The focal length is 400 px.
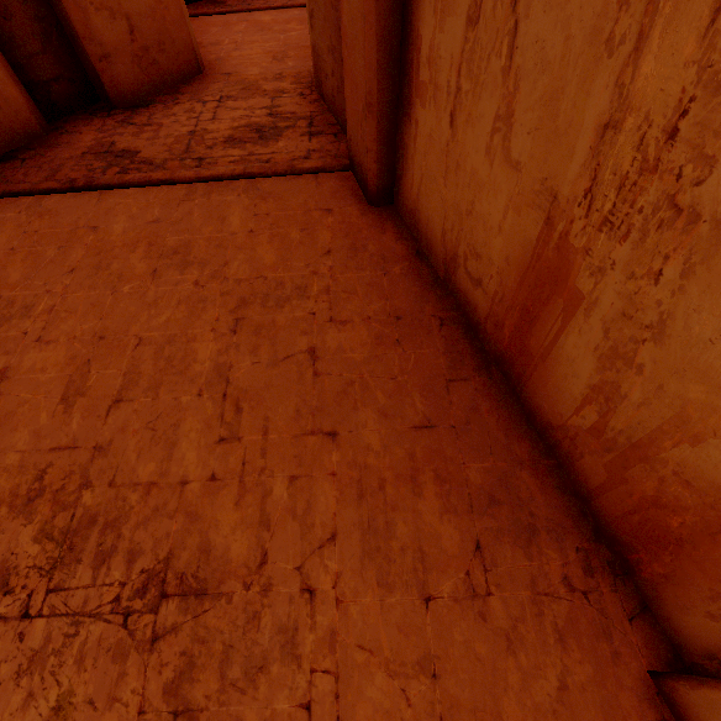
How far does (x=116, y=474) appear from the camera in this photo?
120 inches

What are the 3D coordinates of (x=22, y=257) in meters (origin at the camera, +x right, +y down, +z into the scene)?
(-4.01, -1.23, 4.51)

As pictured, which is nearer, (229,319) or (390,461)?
(390,461)

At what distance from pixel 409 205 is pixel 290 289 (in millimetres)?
1620

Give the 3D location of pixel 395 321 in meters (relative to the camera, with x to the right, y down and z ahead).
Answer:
(0.33, -0.38, 3.80)

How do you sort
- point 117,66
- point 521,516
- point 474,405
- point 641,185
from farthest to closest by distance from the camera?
1. point 117,66
2. point 474,405
3. point 521,516
4. point 641,185

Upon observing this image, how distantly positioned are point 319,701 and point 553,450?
7.33 ft

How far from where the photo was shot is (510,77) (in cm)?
230

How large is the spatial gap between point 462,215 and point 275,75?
5.94 metres

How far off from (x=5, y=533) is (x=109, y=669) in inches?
51.5

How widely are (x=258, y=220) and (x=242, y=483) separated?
318 cm

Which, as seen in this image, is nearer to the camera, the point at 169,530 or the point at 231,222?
the point at 169,530

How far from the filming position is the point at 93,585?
2638mm

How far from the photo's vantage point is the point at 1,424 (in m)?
3.32

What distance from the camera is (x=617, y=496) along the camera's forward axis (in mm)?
2490

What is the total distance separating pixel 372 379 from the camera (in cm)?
345

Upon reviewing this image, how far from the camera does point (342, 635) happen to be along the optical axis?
2.46 meters

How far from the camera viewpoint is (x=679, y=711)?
218 cm

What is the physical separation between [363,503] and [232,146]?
17.8ft

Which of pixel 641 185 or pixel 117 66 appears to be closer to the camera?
pixel 641 185

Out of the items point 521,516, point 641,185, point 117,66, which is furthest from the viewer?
point 117,66

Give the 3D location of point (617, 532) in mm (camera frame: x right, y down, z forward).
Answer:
(1626, 1089, 2592)

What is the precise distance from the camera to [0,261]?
4494 millimetres
